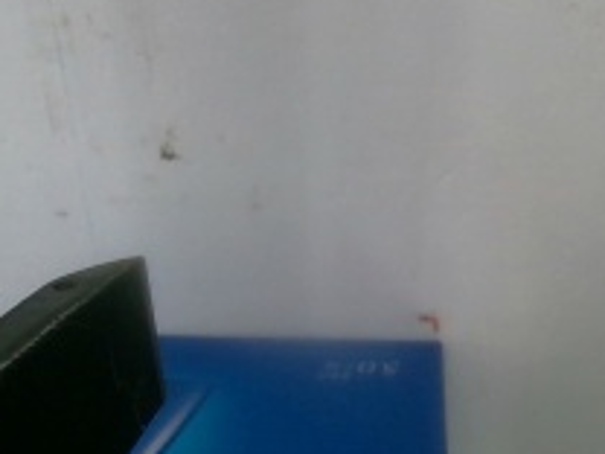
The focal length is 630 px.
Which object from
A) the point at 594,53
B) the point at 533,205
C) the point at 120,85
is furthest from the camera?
the point at 120,85

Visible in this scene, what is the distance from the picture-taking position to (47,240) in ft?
1.005

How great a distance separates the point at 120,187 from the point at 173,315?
63mm

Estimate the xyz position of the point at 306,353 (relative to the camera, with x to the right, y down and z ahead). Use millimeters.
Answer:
(3, 56, 280)

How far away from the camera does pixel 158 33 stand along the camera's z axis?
0.271 m

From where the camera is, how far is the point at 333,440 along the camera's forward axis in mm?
215

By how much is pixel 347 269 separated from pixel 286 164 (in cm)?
5.3

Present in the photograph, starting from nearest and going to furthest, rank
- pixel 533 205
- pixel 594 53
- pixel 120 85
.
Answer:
pixel 594 53, pixel 533 205, pixel 120 85

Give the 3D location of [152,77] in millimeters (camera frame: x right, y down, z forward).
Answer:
(-60, -61, 277)

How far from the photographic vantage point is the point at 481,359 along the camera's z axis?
11.13 inches

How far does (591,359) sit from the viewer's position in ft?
0.896

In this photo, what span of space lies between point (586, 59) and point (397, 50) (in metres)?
0.076

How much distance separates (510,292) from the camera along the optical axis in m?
0.272

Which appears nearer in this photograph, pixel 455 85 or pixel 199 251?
pixel 455 85

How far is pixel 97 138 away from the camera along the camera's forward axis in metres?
0.288

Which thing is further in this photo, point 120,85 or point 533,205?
point 120,85

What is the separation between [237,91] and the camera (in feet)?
0.891

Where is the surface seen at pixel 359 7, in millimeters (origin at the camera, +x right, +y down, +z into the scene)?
(23, -87, 253)

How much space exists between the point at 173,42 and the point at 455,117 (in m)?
0.119

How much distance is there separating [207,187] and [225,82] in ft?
0.149

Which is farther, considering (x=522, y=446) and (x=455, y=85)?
(x=522, y=446)

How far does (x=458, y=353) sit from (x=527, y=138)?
10.3 centimetres

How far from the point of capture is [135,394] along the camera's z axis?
0.094 metres
